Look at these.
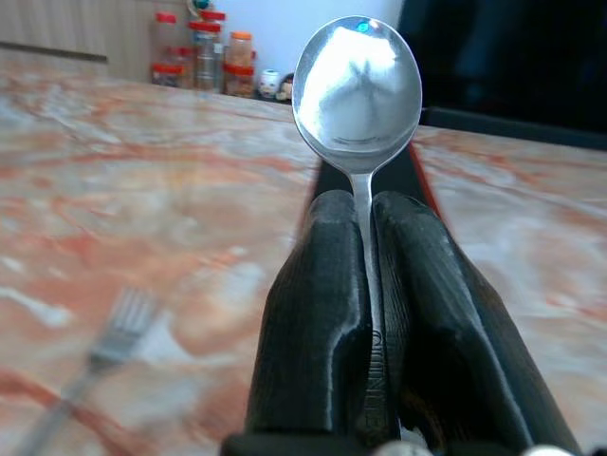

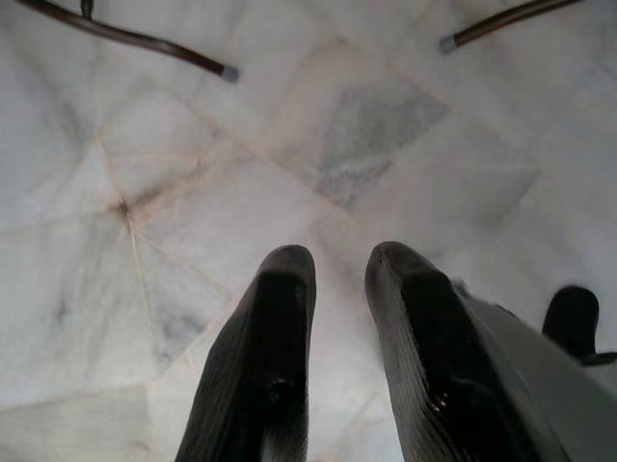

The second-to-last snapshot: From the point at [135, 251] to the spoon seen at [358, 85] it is 24 centimeters.
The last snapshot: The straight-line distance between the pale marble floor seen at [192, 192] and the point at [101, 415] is 43 centimeters.
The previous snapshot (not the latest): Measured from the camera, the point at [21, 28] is 100 centimeters away.
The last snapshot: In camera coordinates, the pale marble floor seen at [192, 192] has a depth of 70 centimeters.
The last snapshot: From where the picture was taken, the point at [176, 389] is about 69 centimeters away.
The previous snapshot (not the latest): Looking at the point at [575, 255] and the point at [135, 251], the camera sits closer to the point at [135, 251].
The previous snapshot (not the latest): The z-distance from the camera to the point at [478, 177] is 53 centimeters.
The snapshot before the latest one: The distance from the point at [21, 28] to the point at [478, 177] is 117 centimeters.
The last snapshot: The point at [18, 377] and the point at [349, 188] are 70 centimeters apart.
